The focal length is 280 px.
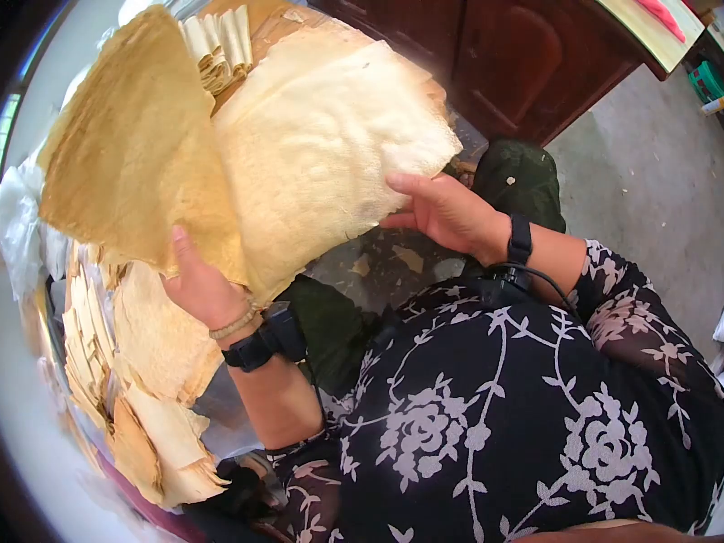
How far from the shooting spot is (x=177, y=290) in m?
0.252

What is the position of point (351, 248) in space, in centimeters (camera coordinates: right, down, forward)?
(-3.3, -7.4, 88.9)

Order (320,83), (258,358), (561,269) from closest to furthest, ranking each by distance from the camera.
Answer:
(561,269) < (258,358) < (320,83)

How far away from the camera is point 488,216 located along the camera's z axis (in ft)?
0.883

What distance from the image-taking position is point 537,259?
252 mm

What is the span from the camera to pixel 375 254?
89.1 centimetres

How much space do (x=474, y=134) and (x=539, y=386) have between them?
79.5cm

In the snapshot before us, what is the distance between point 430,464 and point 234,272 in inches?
11.61

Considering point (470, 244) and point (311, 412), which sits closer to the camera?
point (470, 244)

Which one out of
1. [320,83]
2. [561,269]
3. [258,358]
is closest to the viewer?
[561,269]

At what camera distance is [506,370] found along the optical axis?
190 mm

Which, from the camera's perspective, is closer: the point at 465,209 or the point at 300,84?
the point at 465,209

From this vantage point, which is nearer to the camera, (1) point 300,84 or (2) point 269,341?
(2) point 269,341

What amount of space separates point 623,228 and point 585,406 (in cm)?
112.5

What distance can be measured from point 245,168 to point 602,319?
510mm

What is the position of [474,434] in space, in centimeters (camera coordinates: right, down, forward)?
(7.9, 12.0, 16.6)

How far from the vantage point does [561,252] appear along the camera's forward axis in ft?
0.824

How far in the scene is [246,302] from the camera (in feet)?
1.004

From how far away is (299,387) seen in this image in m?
0.321

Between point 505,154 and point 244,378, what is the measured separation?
453mm

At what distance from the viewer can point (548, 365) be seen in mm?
172

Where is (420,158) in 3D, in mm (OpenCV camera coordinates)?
(65, -131, 299)

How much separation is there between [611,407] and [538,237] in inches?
7.71
